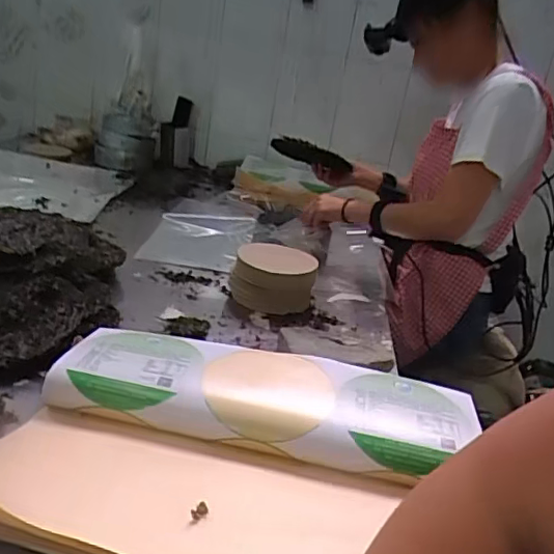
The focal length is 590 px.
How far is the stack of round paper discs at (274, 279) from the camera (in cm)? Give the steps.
Opposite edges: (228, 278), (316, 277)
Actual span ≈ 15.6 cm
Apparent span = sqrt((316 - 228)^2 + (278 - 277)^2) = 88 px
Distance from the camera = focal length * actual span / apparent span = 590 * 15.6 / 88 = 104.6 cm
